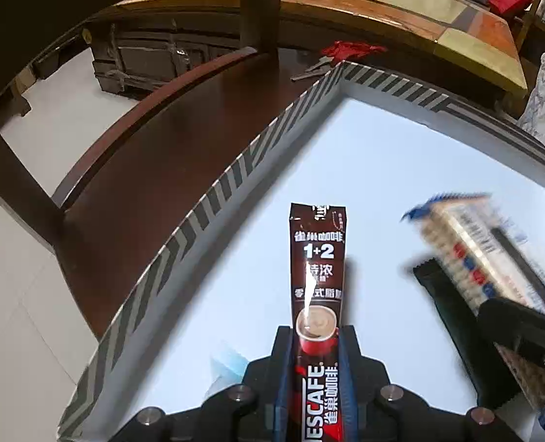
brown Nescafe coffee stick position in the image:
[316, 312]
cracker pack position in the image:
[474, 240]
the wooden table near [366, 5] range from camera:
17.2 inches.
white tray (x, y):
[415, 156]
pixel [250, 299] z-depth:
5.9 inches.
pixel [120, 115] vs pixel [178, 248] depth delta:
34.5 inches.
